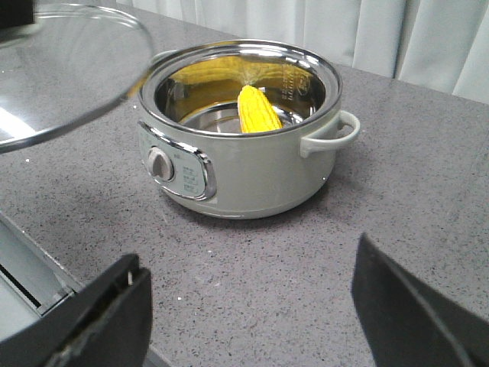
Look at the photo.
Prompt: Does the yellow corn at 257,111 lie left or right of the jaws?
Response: I'm going with right.

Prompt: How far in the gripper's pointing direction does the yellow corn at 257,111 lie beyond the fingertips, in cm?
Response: Roughly 36.4 centimetres.

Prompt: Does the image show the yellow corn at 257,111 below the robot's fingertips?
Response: No.

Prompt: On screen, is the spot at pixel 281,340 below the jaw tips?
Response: Yes.

